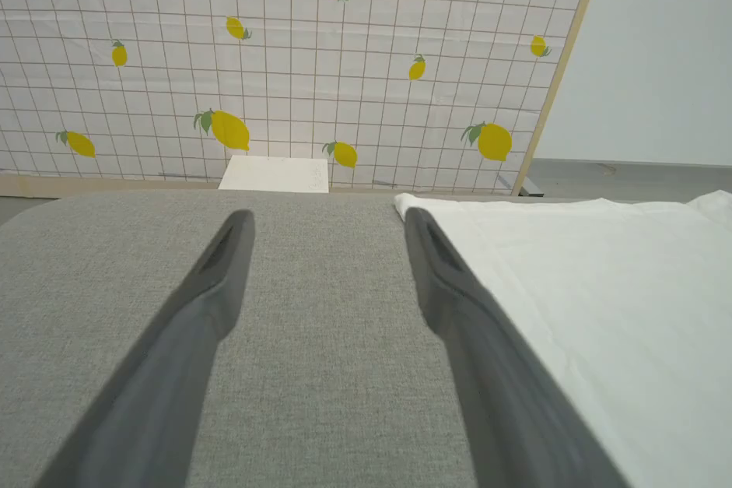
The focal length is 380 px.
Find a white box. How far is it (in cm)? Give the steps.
Location: (276, 174)
Endpoints: (225, 171), (327, 176)
Size in pixels = √((327 − 225)² + (176 − 171)²) = 102 px
Actual size ≈ 22.0 cm
Distance = focal length × actual size / size in pixels = 380 × 22.0 / 102 = 82.0 cm
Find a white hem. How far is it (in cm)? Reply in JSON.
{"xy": [635, 301], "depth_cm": 25.1}
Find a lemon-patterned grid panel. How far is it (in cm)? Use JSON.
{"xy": [253, 44], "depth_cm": 74.8}
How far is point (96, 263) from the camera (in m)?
0.282
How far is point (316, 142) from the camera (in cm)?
86.3
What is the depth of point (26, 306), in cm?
24.6
